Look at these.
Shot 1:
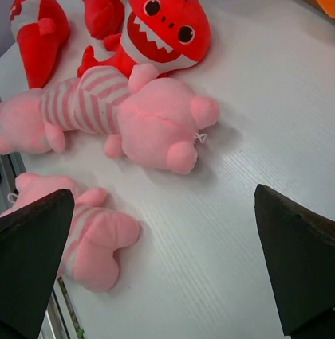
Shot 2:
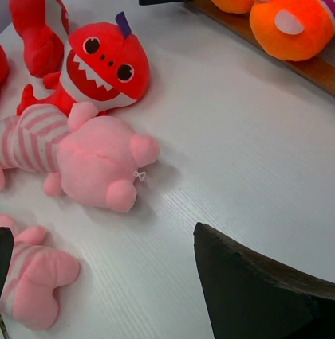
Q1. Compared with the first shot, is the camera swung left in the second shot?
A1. no

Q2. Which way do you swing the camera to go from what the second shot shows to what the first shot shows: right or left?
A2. left

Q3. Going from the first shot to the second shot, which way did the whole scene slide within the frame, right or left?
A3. left

